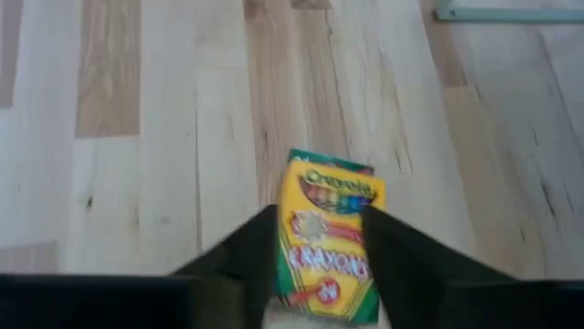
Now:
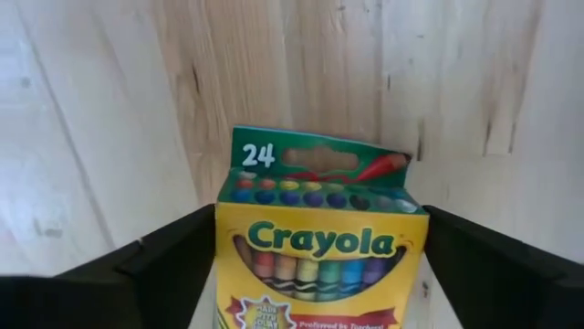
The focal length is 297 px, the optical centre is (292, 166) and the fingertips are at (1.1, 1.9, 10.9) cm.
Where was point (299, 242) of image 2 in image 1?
[329, 181]
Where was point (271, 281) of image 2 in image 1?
[314, 200]
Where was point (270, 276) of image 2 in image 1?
[314, 197]
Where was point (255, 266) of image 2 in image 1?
[307, 191]
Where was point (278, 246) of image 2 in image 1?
[319, 182]
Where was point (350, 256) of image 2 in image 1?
[353, 192]
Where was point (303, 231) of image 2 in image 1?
[331, 177]
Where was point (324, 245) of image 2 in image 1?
[341, 185]
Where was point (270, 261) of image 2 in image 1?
[315, 190]
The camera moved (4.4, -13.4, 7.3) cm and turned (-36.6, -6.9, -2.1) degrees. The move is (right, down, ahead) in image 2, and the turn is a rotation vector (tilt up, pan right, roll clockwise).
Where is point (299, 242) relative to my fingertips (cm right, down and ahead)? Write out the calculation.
In image 1: (329, 181)
Lens distortion: small
With the camera's turn undone = (329, 181) rotated by (36.6, 6.9, 2.1) degrees = (382, -32)
Shift in y = -32 − 242 = -274 px
Pixels from centre = -32 − 166 = -198 px
Depth = (focal length × move down − pixels from centre × move ahead) / shift = (297 × (-13.4) − (-198) × 7.3) / (-274) = (-3979.8 − (-1445.4)) / (-274) = -2534.4 / (-274) = 9.2 cm
Right of the camera = (x − centre x) × depth / focal length = (299 − 292) × 9.2 / 297 = 0.2 cm
Down from the camera = (y − centre y) × depth / focal length = (242 − 166) × 9.2 / 297 = 2.4 cm
From the fingertips = (right, down, depth) − fingertips = (0.2, 2.4, 9.2) − (1.1, 1.9, 10.9) = (-0.9, 0.5, -1.7) cm
Between the fingers? yes
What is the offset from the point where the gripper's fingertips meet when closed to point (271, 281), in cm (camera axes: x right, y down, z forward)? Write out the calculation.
In image 1: (314, 200)
Lens distortion: small
With the camera's turn undone = (314, 200) rotated by (36.6, 6.9, 2.1) degrees = (360, -6)
Shift in y = -6 − 281 = -287 px
Pixels from centre = -6 − 166 = -172 px
Depth = (focal length × move down − pixels from centre × move ahead) / shift = (297 × (-13.4) − (-172) × 7.3) / (-287) = (-3979.8 − (-1255.6)) / (-287) = -2724.2 / (-287) = 9.5 cm
Right of the camera = (x − centre x) × depth / focal length = (271 − 292) × 9.5 / 297 = -0.7 cm
Down from the camera = (y − centre y) × depth / focal length = (281 − 166) × 9.5 / 297 = 3.7 cm
From the fingertips = (right, down, depth) − fingertips = (-0.7, 3.7, 9.5) − (1.1, 1.9, 10.9) = (-1.8, 1.8, -1.4) cm
Between the fingers? maybe
